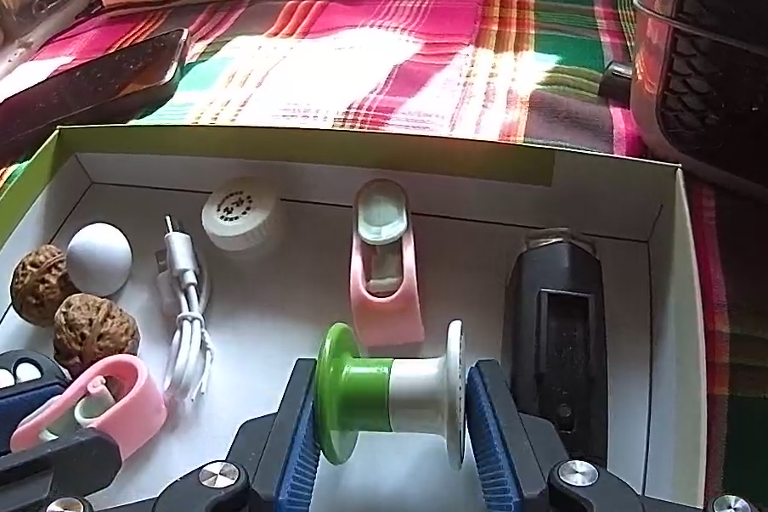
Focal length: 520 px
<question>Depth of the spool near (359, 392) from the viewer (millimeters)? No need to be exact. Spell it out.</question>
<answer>one hundred six millimetres</answer>
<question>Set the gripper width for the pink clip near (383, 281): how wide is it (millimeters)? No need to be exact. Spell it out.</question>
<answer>eighteen millimetres</answer>
